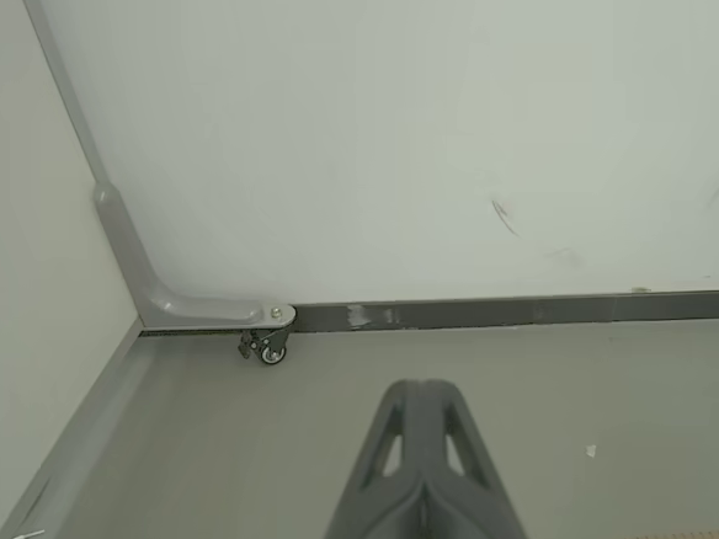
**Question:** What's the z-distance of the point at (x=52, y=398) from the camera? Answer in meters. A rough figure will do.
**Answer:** Roughly 0.65 meters.

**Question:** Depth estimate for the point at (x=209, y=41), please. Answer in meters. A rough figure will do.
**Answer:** Roughly 0.67 meters.

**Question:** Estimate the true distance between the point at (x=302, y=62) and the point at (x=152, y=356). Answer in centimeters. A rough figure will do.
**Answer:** Roughly 45 centimeters.

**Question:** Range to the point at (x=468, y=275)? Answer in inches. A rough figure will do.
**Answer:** Roughly 31 inches.

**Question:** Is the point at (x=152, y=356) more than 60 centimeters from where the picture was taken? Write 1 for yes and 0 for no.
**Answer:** 1

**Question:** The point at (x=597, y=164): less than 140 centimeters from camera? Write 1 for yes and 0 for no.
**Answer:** 1

